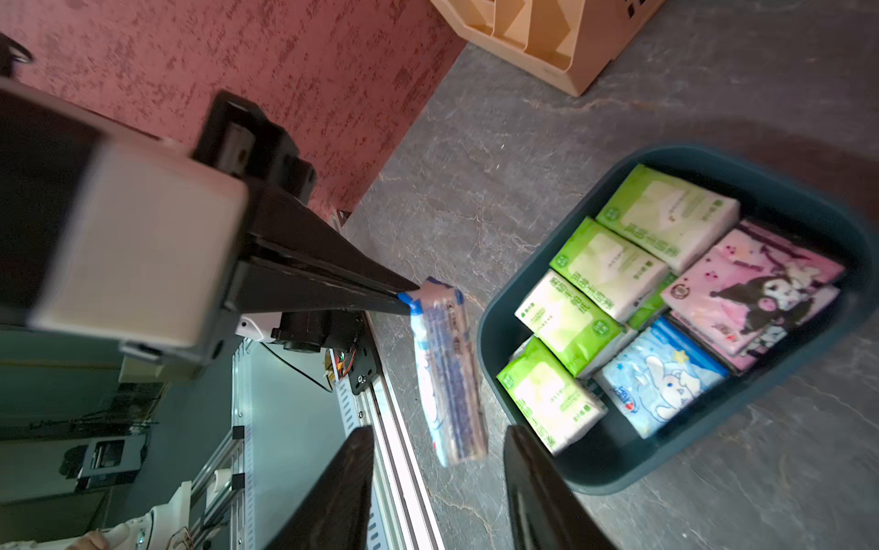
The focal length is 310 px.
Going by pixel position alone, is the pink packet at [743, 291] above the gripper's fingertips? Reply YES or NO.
YES.
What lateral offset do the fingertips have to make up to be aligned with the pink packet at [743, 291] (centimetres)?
19.3 centimetres right.
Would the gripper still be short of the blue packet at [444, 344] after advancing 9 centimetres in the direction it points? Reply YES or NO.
NO.
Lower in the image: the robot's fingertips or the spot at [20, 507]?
The spot at [20, 507].
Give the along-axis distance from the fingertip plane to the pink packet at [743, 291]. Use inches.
4.2 inches.
